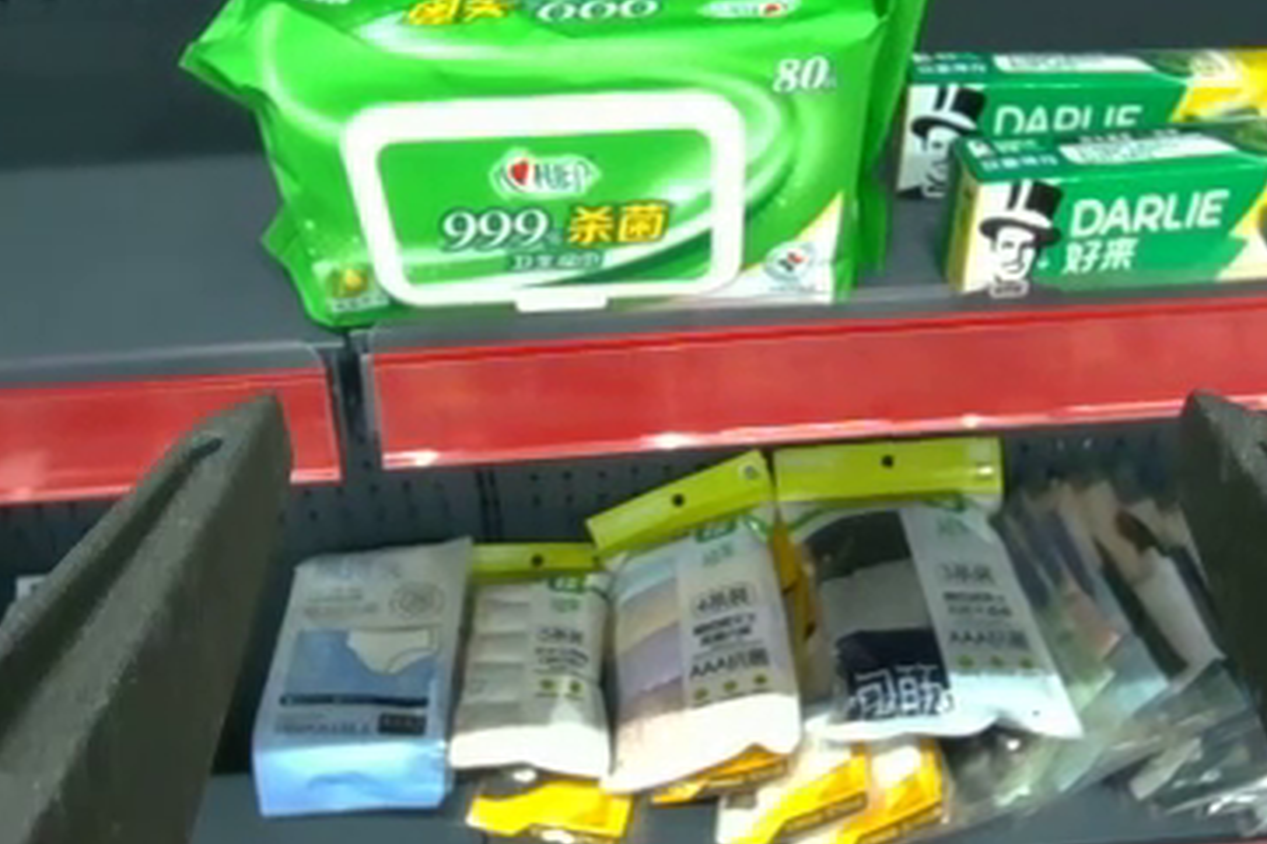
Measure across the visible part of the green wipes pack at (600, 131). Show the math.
Actual size ≈ 18.2 cm
Edges: (270, 154), (895, 111)
Size in pixels = √((895 - 270)² + (154 - 111)²) = 626 px
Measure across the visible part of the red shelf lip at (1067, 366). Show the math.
Actual size ≈ 4.0 cm
Edges: (1063, 310), (1071, 421)
Size in pixels = √((1071 - 1063)² + (421 - 310)²) = 111 px
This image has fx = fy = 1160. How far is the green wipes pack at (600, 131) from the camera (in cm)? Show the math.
Distance from the camera = focal length × actual size / size in pixels = 1160 × 18.2 / 626 = 33.7 cm
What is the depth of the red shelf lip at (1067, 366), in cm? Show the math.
Distance from the camera = focal length × actual size / size in pixels = 1160 × 4.0 / 111 = 41.8 cm
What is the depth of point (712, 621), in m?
0.737
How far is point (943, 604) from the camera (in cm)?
72.9
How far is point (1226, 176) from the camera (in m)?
0.385
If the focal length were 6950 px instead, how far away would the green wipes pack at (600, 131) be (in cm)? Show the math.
Distance from the camera = focal length × actual size / size in pixels = 6950 × 18.2 / 626 = 202.1 cm
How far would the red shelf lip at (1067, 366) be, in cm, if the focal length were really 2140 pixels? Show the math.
Distance from the camera = focal length × actual size / size in pixels = 2140 × 4.0 / 111 = 77.1 cm
